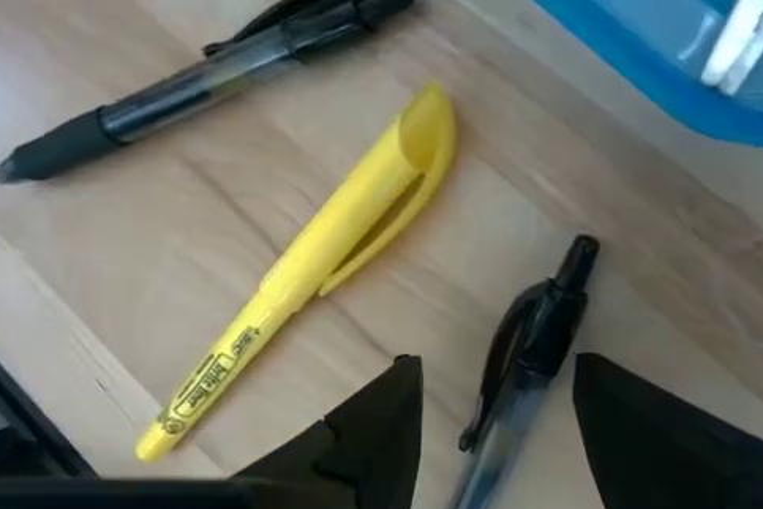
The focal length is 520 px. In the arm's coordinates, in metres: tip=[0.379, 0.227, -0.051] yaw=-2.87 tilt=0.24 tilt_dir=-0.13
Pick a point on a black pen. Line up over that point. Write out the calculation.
Black pen: at (537, 326)
Going straight down, the gripper lands at: (502, 367)
Gap right in the image ≈ 0.007 m
Gap up in the image ≈ 0.010 m
Image right, in the arm's axes = (cos(yaw), sin(yaw)) = (cos(-2.87), sin(-2.87)) = (-0.963, -0.268)
Image up, in the arm's axes = (-sin(yaw), cos(yaw)) = (0.268, -0.963)
Move = gap right * image right + gap up * image up = 0.007 * (-0.963, -0.268) + 0.010 * (0.268, -0.963) = (-0.004, -0.012) m
Target = tip + move = (0.379, 0.227) + (-0.004, -0.012) = (0.375, 0.215) m
Length of the move = sqrt((-0.004)^2 + (-0.012)^2) = 0.013 m
Lined up before the move (within 0.02 m)? 0.013 < 0.02, so yes
